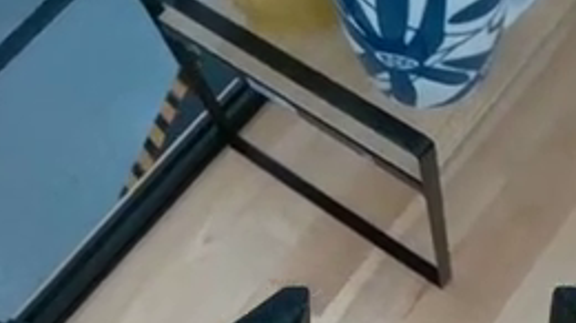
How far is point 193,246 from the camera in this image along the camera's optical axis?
0.53 metres

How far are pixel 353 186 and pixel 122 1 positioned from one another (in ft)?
4.81

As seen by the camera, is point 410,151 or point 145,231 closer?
point 410,151

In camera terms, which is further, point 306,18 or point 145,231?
point 145,231

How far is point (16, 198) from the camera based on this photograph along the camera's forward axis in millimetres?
1615

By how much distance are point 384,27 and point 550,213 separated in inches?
9.43

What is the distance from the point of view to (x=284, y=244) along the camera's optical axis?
1.681 feet

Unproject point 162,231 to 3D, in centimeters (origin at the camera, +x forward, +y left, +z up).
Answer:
(54.2, 9.1, -5.2)

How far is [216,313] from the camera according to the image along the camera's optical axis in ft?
1.64

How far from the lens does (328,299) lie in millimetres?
483

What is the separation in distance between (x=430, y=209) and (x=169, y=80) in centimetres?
138.3

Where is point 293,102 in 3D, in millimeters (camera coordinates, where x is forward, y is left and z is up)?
(376, -4, 30)

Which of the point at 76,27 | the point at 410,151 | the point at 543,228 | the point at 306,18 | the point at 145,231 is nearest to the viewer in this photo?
the point at 410,151

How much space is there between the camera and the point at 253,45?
371mm

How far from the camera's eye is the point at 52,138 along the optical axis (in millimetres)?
1675

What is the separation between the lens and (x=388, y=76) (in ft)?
1.09

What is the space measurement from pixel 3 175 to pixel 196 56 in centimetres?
131.8

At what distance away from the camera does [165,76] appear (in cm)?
169.5

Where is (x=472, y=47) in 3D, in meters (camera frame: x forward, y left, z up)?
(0.312, -0.082, 0.050)

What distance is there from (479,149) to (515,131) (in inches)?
1.15

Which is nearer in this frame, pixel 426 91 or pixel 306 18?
pixel 426 91

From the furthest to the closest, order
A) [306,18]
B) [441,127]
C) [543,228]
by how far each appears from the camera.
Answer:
[543,228]
[306,18]
[441,127]

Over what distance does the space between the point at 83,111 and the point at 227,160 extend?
1216 mm
